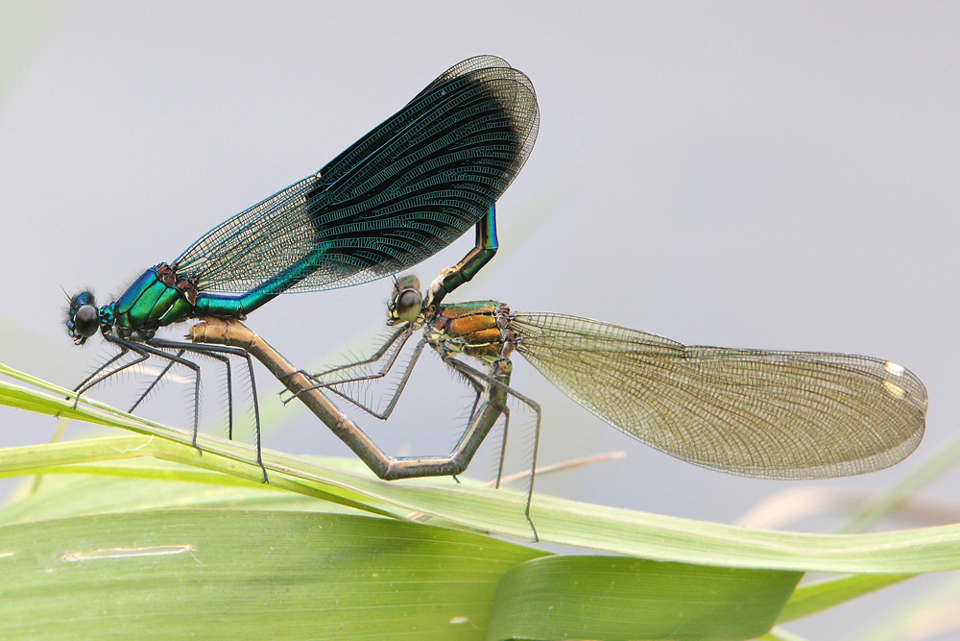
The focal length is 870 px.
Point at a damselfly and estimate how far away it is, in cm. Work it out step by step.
Location: (339, 221)
Edge pixels: (78, 386), (539, 113)
Span in the image = √((539 − 78)² + (386 − 113)²) = 536 px
True span ≈ 4.2 cm
Distance from the camera = focal length × true span / span in the image = 870 × 4.2 / 536 = 6.8 cm
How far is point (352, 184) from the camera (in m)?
0.069
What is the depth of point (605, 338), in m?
0.078
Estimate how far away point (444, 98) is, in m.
0.066
